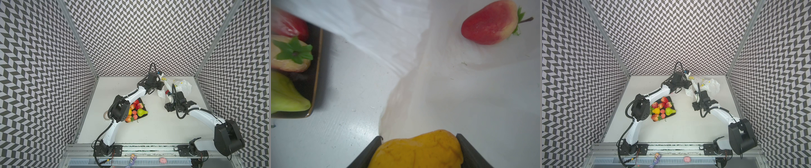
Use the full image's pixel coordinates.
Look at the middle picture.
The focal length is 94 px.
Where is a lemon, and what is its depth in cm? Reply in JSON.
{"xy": [417, 151], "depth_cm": 6.4}
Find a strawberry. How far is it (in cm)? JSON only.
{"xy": [489, 23], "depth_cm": 14.2}
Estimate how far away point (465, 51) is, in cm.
17.8
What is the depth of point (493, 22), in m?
0.140
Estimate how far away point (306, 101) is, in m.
0.153
